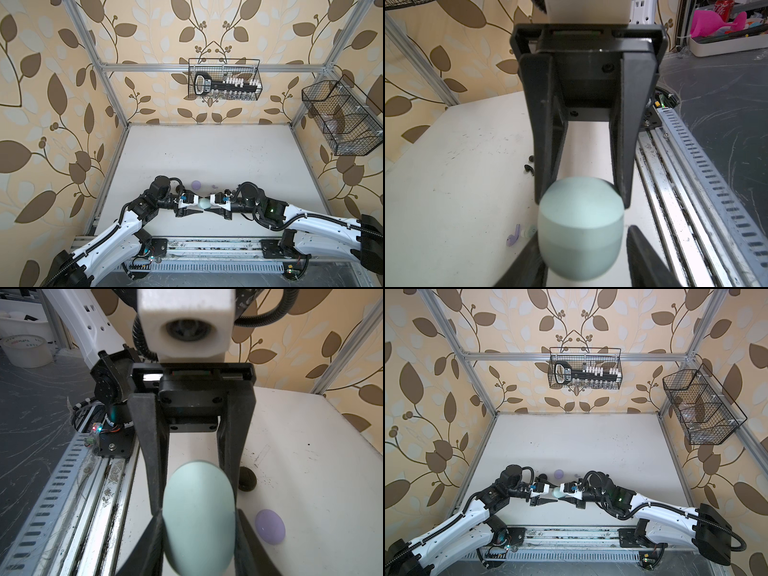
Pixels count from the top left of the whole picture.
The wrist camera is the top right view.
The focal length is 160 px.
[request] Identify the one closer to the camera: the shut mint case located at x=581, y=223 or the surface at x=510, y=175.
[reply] shut mint case located at x=581, y=223
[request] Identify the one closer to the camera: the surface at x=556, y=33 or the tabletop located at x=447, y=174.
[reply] surface at x=556, y=33
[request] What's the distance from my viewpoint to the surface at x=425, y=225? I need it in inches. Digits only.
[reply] 13.8
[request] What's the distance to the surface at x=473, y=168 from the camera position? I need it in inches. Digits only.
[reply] 17.0
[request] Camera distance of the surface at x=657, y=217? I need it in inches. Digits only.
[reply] 9.7
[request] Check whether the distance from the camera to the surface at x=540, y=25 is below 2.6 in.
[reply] no
